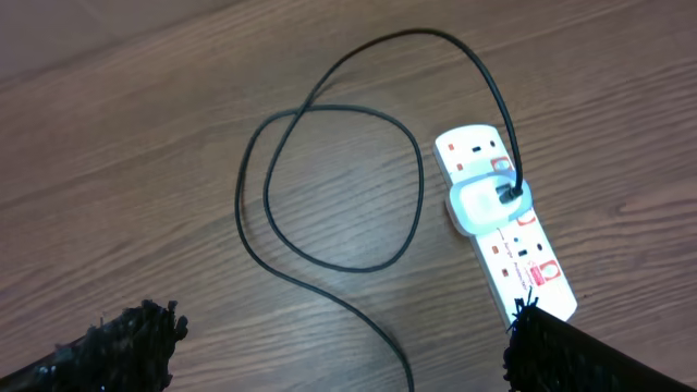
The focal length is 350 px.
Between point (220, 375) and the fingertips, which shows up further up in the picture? the fingertips
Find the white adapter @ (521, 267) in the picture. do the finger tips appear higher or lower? lower
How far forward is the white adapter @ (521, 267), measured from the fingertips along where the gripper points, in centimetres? around 19.7 centimetres
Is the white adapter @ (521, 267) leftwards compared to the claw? nope
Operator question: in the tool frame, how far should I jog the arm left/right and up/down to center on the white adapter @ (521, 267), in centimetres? 16.1 centimetres right, 12.5 centimetres down
